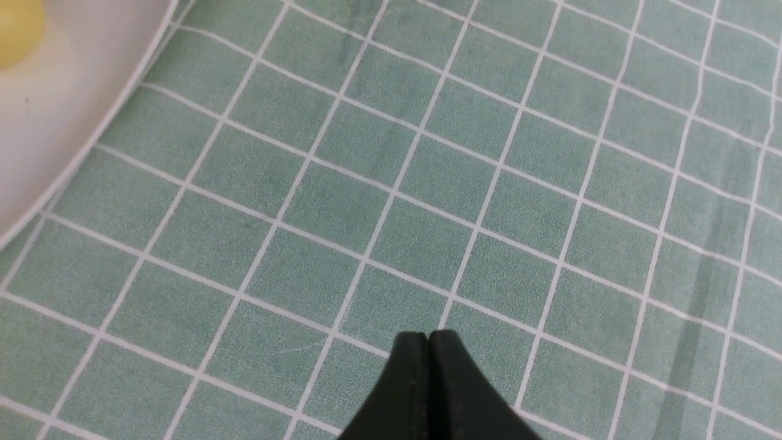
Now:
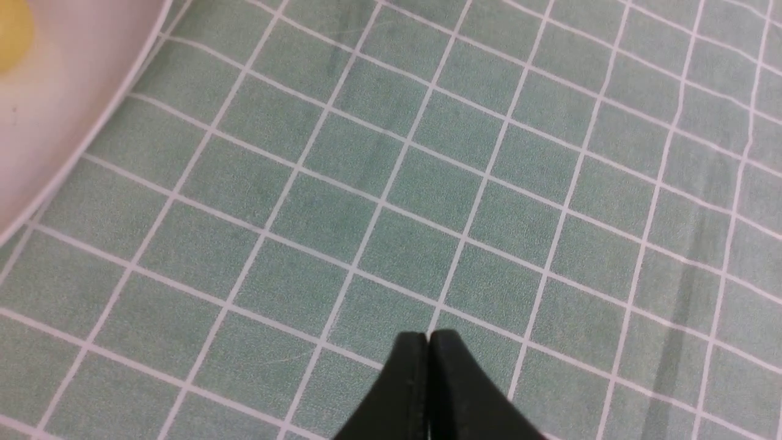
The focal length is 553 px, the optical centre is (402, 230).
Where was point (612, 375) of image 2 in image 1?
[626, 368]
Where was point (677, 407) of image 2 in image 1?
[692, 400]
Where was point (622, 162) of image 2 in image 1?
[639, 150]
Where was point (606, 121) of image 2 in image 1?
[623, 109]
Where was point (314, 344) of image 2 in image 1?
[326, 334]
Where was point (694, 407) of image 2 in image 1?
[710, 400]
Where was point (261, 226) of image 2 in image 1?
[273, 216]
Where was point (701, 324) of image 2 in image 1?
[718, 317]
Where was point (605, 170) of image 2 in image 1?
[621, 159]
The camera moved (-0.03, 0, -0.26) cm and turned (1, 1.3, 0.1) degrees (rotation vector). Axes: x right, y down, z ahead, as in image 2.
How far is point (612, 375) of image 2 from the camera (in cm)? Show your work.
Match in image 1: (626, 368)
Lens distortion: small
Corrected for the turn = (626, 368) rotated by (-1, -1.3, -0.1) degrees = (613, 377)
Disparity in y = 377 - 375 = 2 px, too small to triangulate
Depth ~ 28.7 cm
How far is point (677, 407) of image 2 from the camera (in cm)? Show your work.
Match in image 1: (692, 400)
Lens distortion: small
Corrected for the turn = (692, 400) rotated by (-1, -1.3, -0.1) degrees = (678, 408)
Disparity in x = 678 - 677 = 1 px, too small to triangulate
Depth ~ 28.7 cm
